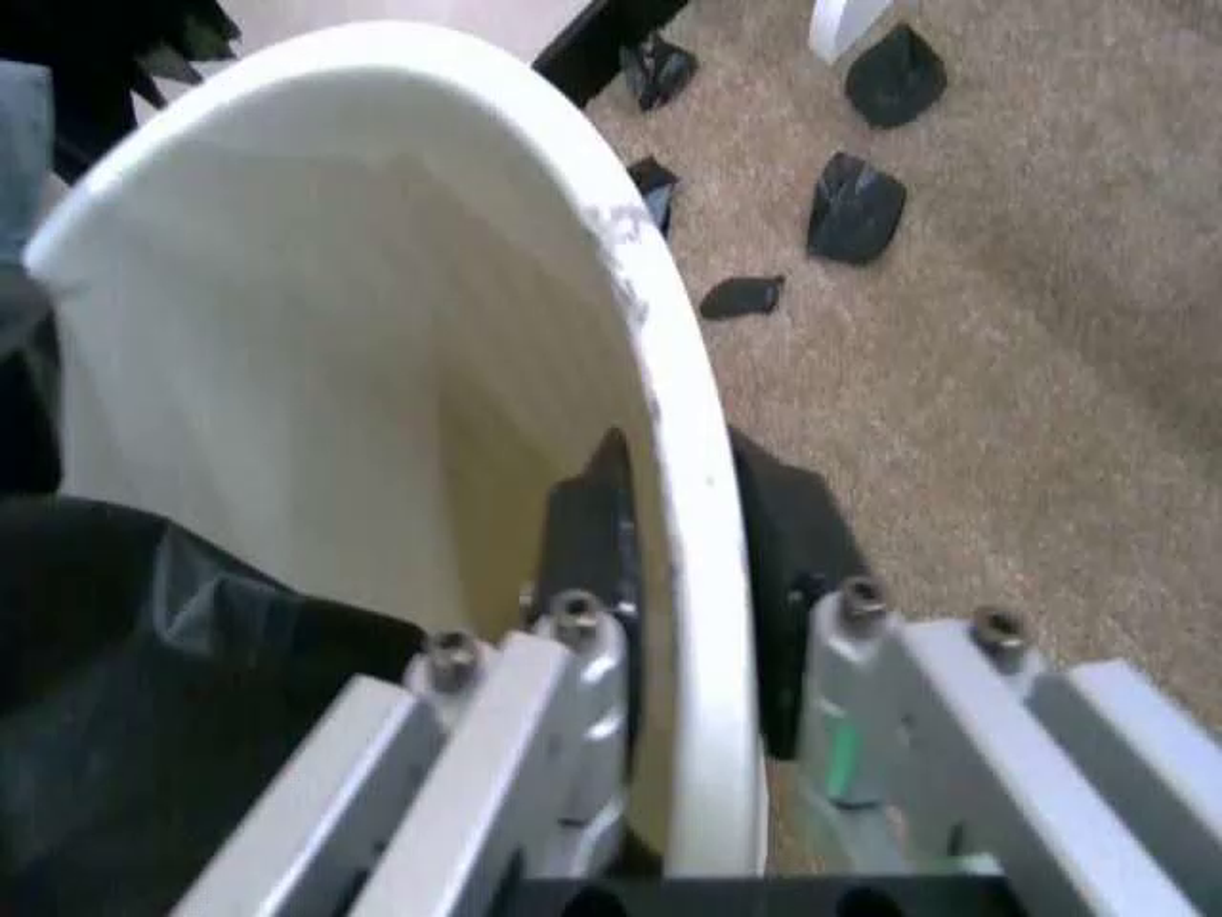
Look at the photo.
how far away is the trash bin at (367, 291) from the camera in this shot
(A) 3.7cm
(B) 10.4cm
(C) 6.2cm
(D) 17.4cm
D
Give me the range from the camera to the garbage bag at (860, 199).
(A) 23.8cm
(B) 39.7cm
B
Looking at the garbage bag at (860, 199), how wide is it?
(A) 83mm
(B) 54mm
B
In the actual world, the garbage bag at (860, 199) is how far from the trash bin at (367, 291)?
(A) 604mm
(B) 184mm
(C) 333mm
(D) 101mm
C
